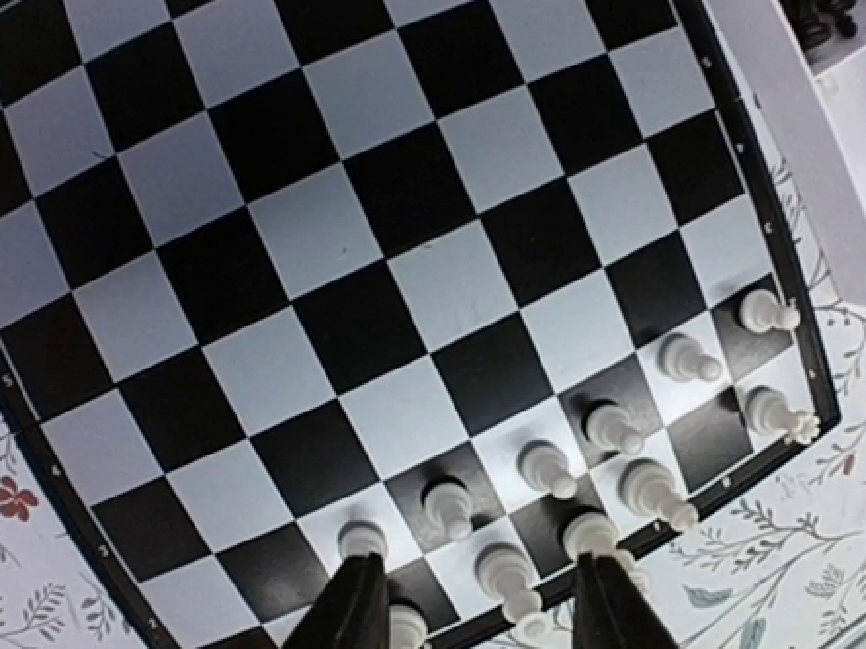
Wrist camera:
1. How far to the left or right of where the gripper is pointing is the white plastic chessman @ [544, 462]?
Right by 2.0 cm
2. whats the distance gripper tips -> the white pawn @ [648, 485]
13.6 cm
3. In the direction the gripper is pointing, how far off is the white plastic chessman @ [544, 462]?
9.4 cm
